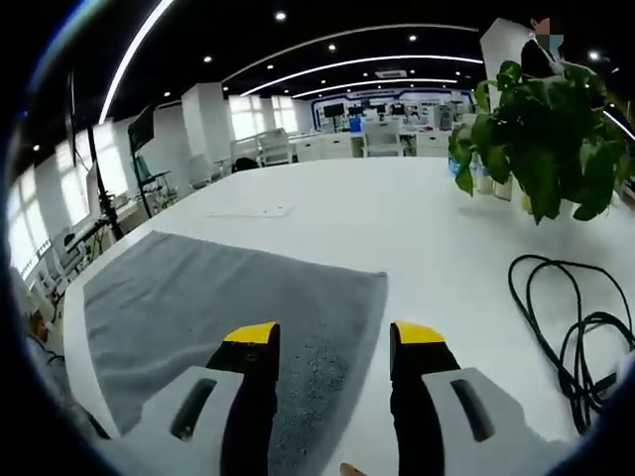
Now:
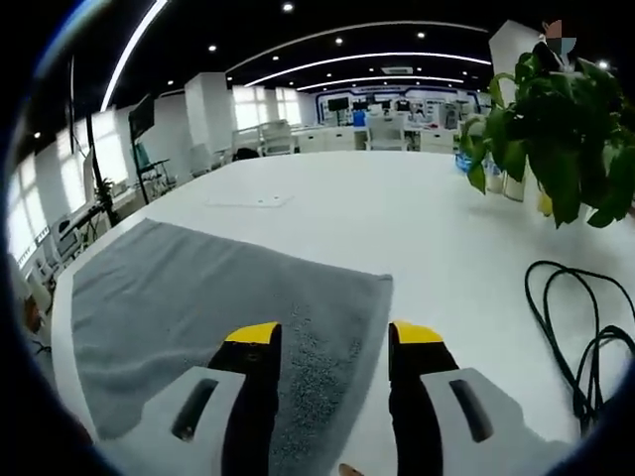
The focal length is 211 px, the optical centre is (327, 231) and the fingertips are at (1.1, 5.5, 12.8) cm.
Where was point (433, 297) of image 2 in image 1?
[423, 292]
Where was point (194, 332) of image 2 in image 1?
[214, 333]
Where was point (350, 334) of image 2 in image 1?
[348, 332]
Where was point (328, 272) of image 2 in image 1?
[330, 273]
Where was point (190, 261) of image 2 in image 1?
[205, 269]
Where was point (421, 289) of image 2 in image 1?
[412, 285]
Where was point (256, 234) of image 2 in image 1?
[261, 242]
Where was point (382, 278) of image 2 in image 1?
[377, 275]
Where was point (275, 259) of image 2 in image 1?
[284, 264]
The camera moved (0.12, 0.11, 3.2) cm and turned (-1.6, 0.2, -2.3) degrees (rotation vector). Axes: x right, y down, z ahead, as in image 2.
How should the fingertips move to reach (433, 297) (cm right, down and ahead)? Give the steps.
Same point in image 1: (423, 292)
Lens distortion: too large to triangulate
Depth ≈ 16.9 cm
Right of the camera ≈ 9.7 cm
Down from the camera ≈ 6.0 cm
Offset = (right, down, depth) - fingertips = (9.7, 6.0, 16.9) - (1.1, 5.5, 12.8) = (8.6, 0.5, 4.1) cm
Would closing now pinch that exact spot? no
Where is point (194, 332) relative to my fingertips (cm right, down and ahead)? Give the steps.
Same point in image 1: (214, 333)
Lens distortion: too large to triangulate
Depth ≈ 15.4 cm
Right of the camera ≈ -12.6 cm
Down from the camera ≈ 9.7 cm
Offset = (right, down, depth) - fingertips = (-12.6, 9.7, 15.4) - (1.1, 5.5, 12.8) = (-13.7, 4.2, 2.6) cm
Would closing now pinch that exact spot? no
